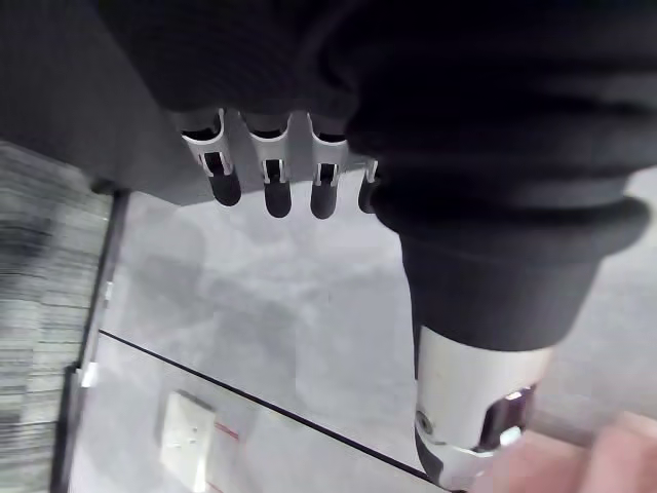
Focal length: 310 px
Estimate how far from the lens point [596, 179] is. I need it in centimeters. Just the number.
4.6
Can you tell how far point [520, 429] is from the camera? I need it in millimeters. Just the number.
76
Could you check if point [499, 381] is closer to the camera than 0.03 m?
no
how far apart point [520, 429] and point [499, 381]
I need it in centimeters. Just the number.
2.2
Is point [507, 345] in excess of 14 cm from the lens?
no
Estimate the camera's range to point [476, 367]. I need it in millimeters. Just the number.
65
